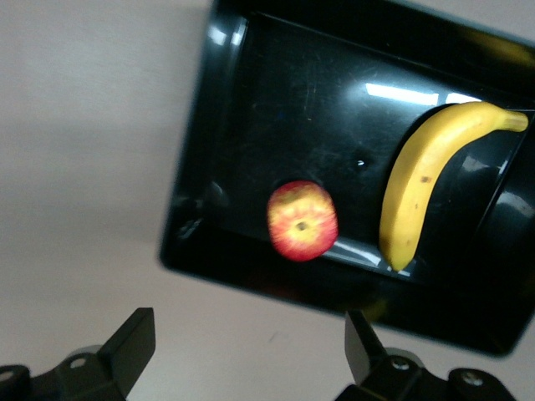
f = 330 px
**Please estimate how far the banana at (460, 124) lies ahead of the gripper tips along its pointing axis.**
13.8 cm.

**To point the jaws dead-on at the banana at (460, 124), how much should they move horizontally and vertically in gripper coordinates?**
Right 18.2 cm, up 12.2 cm.

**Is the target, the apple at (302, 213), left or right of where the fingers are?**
Right.

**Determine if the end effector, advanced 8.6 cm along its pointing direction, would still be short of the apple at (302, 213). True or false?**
True.

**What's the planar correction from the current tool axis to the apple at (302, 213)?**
Right 3.8 cm, up 4.3 cm.

